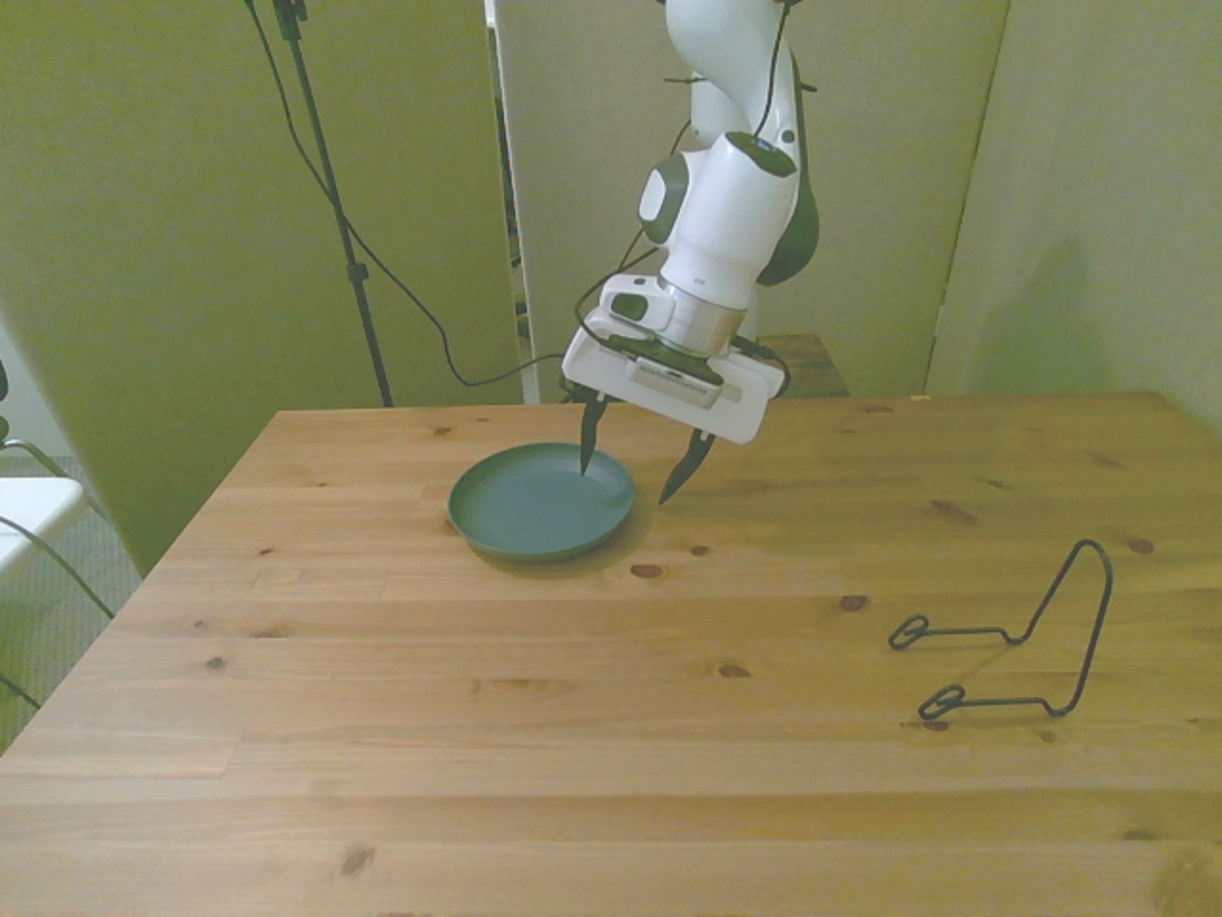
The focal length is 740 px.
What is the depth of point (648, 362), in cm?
69.7
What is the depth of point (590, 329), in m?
0.682
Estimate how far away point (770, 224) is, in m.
0.612
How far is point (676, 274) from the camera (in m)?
0.642
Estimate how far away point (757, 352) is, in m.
0.690
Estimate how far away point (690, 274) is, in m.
0.636
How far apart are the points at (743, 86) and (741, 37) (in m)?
0.049
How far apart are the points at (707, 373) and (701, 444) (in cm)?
7.6
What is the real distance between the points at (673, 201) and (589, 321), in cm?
12.9
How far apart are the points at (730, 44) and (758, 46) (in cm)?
2.8
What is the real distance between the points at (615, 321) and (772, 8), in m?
0.367
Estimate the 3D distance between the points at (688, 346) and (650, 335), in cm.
4.3
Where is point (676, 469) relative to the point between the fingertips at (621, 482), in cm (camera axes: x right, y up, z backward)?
5.6, 1.4, 2.8
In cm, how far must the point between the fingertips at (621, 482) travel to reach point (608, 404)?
9.4
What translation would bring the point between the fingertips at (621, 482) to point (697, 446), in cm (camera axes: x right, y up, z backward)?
7.5, 3.7, 4.2
